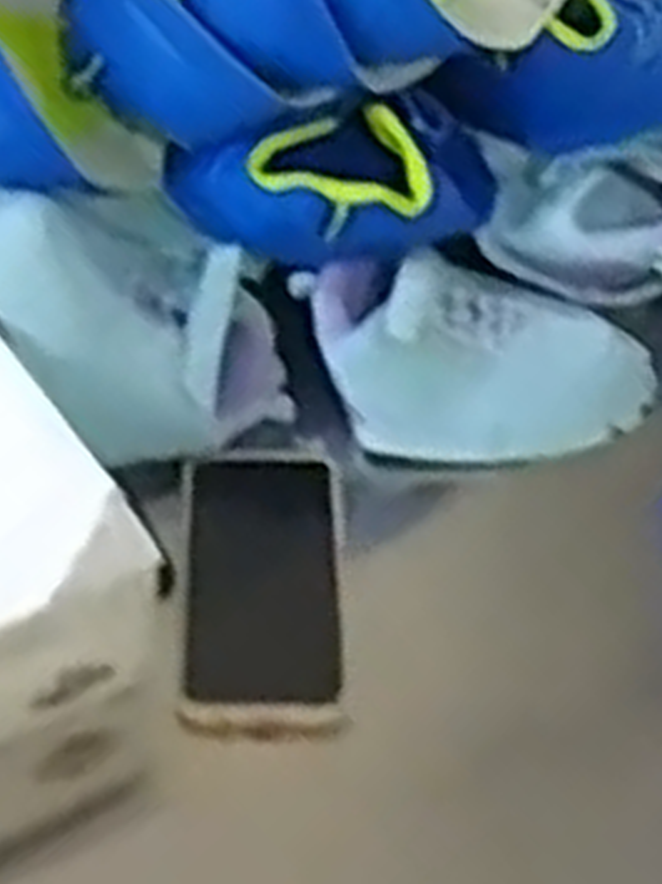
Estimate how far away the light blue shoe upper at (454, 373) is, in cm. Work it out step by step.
Edges: (336, 397), (646, 347)
Real size ≈ 16.4 cm
Size in the image = √((646 - 336)² + (397 - 347)²) = 314 px
Focal length ≈ 1790 px
Distance from the camera = focal length × real size / size in the image = 1790 × 16.4 / 314 = 93.5 cm
